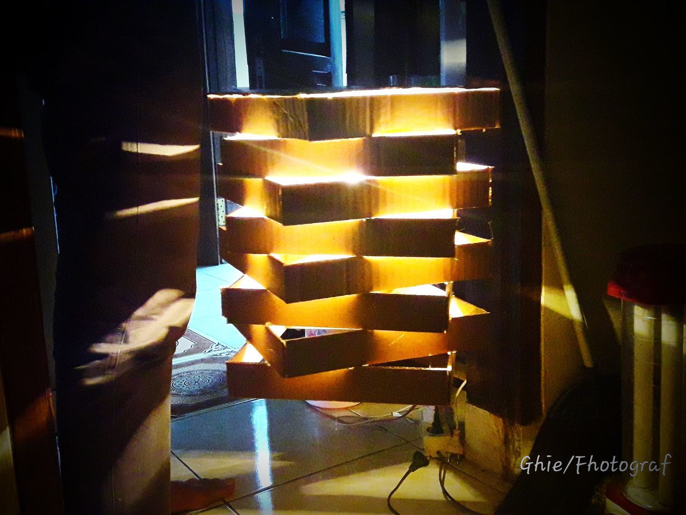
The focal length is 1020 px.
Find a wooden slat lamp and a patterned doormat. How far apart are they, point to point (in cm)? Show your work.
Wooden slat lamp: at (352, 242), depth ≈ 153.4 cm
Patterned doormat: at (199, 374), depth ≈ 225.6 cm
Offset across the image ≈ 43.5 cm
Depth offset = 225.6 - 153.4 = 72.2 cm
Total distance = sqrt(offset across the image^2 + depth offset^2) = sqrt(43.5^2 + 72.2^2) = 84.3 cm
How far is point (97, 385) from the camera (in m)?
1.351
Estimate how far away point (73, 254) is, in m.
1.343
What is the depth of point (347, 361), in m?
1.598
